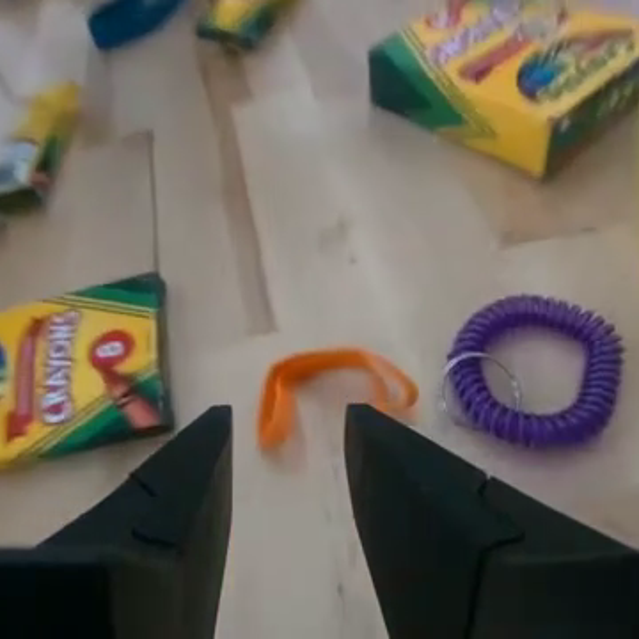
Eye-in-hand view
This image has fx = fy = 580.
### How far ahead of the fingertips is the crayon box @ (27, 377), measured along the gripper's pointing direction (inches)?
3.8 in

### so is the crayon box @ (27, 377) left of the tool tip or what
Yes

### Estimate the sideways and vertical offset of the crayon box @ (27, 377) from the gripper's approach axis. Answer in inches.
3.5 in to the left; 1.4 in down

